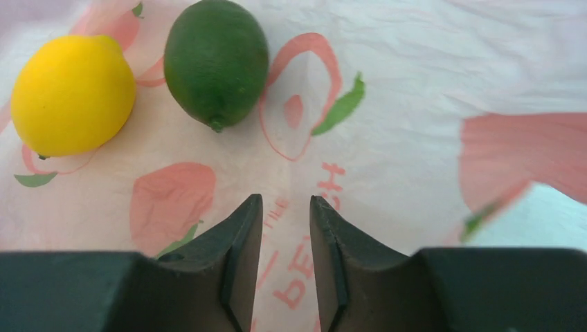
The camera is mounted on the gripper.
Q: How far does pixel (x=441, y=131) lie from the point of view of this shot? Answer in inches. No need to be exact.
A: 7 inches
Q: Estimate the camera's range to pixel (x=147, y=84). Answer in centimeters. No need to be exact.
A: 23 centimeters
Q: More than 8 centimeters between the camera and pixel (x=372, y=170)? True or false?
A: true
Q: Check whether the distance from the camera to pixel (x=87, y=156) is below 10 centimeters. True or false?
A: false
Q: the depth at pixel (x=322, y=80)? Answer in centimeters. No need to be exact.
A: 21 centimeters
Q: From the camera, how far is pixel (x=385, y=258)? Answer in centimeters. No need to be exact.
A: 7 centimeters
